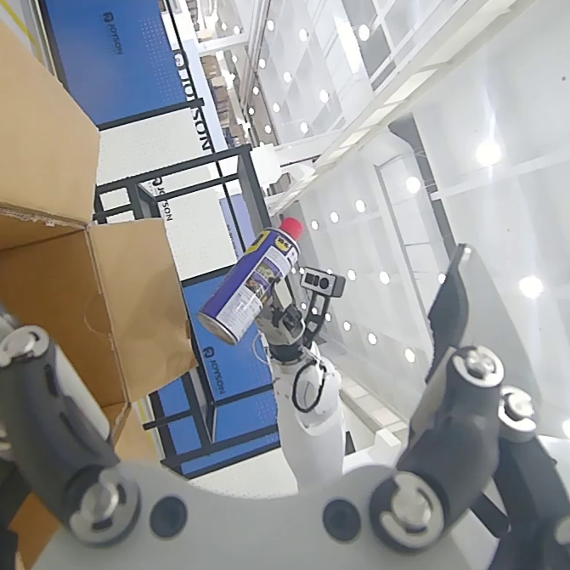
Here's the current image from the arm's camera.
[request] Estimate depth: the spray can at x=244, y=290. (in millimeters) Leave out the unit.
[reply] 516
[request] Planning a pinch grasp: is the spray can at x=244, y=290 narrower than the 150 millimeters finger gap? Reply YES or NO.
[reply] YES
